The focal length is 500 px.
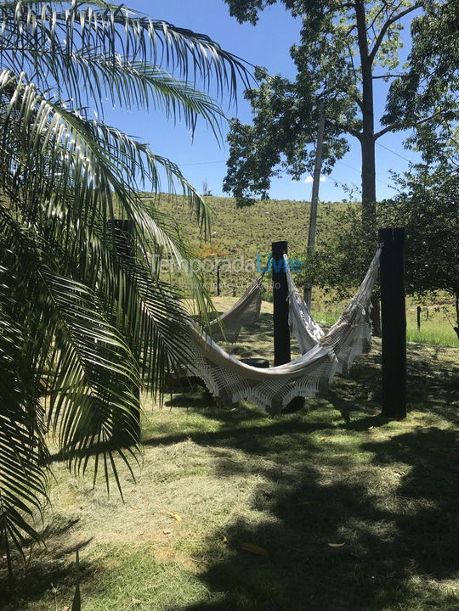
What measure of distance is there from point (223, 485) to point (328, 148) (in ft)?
33.8

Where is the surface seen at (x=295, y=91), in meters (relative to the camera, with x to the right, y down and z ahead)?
(1.33, -4.33, 10.05)

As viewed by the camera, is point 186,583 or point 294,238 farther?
point 294,238

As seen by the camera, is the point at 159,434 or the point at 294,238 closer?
the point at 159,434

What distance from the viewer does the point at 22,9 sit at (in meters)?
1.78

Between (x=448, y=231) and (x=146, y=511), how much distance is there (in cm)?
406

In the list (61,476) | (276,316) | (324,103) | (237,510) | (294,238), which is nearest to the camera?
(237,510)

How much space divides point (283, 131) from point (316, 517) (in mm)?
9136

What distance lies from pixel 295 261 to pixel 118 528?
7.77 meters

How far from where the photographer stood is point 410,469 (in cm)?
284

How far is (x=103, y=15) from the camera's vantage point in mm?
1917

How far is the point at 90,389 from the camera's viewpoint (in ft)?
5.16

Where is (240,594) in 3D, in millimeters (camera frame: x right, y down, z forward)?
(37, 1018, 1754)

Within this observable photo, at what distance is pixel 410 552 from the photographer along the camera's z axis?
2.03 m

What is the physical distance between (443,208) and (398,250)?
1.76 m

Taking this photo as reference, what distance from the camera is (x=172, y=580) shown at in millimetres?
1853

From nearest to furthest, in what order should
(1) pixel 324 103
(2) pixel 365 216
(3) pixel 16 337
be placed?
1. (3) pixel 16 337
2. (2) pixel 365 216
3. (1) pixel 324 103

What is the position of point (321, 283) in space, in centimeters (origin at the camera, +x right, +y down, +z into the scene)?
(129, -30, 697)

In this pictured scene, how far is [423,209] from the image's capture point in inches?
209

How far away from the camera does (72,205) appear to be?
1869 mm

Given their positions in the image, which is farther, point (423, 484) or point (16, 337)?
point (423, 484)

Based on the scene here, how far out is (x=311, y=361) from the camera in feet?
11.9

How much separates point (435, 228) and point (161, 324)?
3.95 metres
